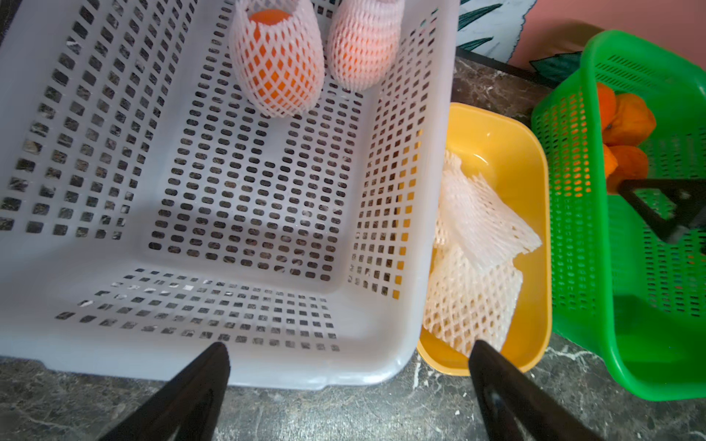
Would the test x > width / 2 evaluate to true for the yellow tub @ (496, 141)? Yes
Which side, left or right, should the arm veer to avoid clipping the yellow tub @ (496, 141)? Left
